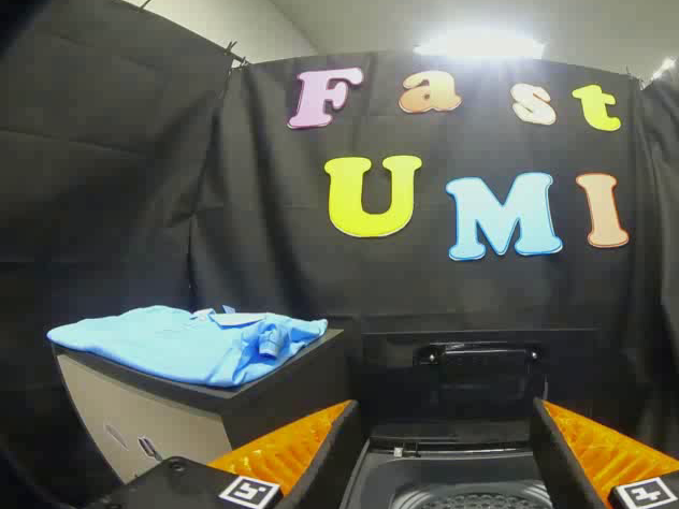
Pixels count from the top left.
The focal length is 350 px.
quick q: the light blue shirt seen at (189,342) under 29 centimetres from the cam?
1: Yes
2: No
Answer: 2
is the cabinet seen at (189,409) further away than 60 centimetres from cam
1: No
2: Yes
Answer: 1
Report the depth value at pixel (318,244).
1: 118 centimetres
2: 45 centimetres
3: 73 centimetres
Answer: 1
depth from camera for pixel (450,103)
1: 171 centimetres
2: 369 centimetres
3: 251 centimetres
4: 116 centimetres
Answer: 4
Guess how far pixel (360,383) is from the lens.
1: 24 centimetres
2: 52 centimetres
3: 245 centimetres
4: 113 centimetres
Answer: 2
how far apart pixel (465,226) and the light blue shirt seen at (189,342)
1: 91 centimetres
2: 153 centimetres
Answer: 1
